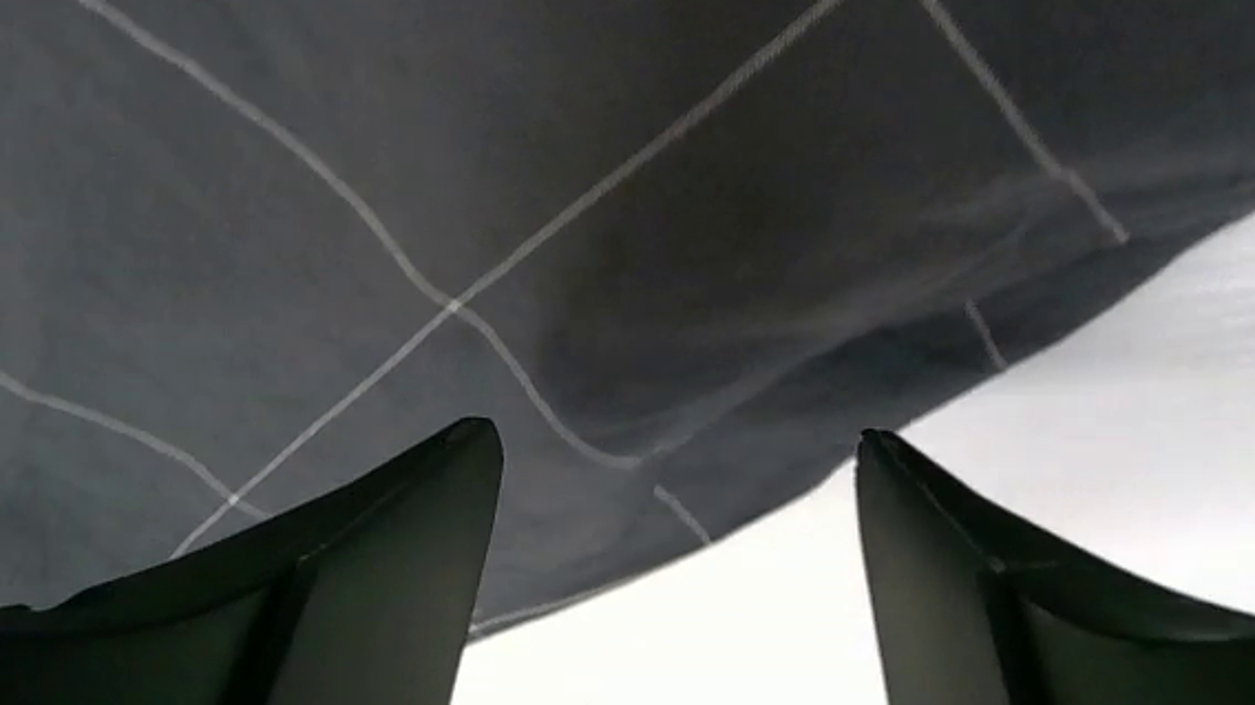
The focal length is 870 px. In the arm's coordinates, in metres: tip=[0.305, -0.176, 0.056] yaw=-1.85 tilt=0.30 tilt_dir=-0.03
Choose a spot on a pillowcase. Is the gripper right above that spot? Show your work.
Pillowcase: pixel (553, 96)
Going straight down, the gripper lands at: (688, 350)
Gap right in the image: about -0.022 m
Gap up in the image: about 0.051 m
Image right, in the arm's axes = (cos(yaw), sin(yaw)) = (cos(-1.85), sin(-1.85)) = (-0.276, -0.961)
Image up, in the arm's axes = (-sin(yaw), cos(yaw)) = (0.961, -0.276)
Move = gap right * image right + gap up * image up = -0.022 * (-0.276, -0.961) + 0.051 * (0.961, -0.276) = (0.055, 0.007) m
Goal = tip + move = (0.305, -0.176) + (0.055, 0.007) = (0.360, -0.169) m
Length of the move = sqrt(0.055^2 + 0.007^2) = 0.055 m
Lined up (within 0.02 m)? 0.055 >= 0.02, so no
